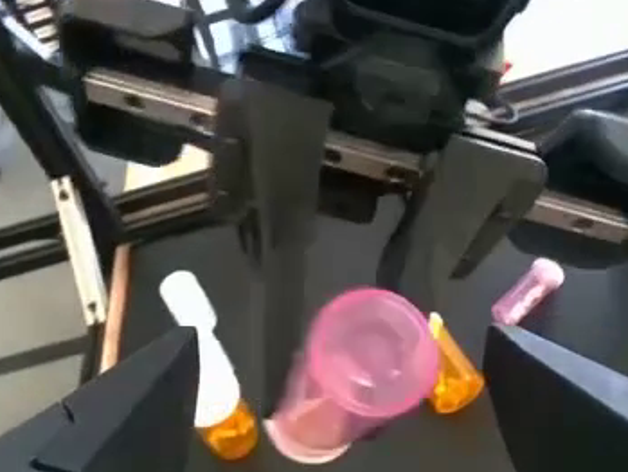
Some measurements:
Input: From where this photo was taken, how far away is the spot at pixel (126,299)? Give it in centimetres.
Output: Roughly 60.7 centimetres.
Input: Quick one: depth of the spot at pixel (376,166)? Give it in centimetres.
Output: Around 17.4 centimetres.
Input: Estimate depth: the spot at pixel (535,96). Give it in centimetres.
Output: It's 67.7 centimetres away.
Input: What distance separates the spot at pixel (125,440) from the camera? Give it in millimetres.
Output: Around 71 millimetres.
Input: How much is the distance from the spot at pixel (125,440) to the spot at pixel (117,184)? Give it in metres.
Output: Just about 0.684 metres.
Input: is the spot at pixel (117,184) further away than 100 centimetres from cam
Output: Nope.
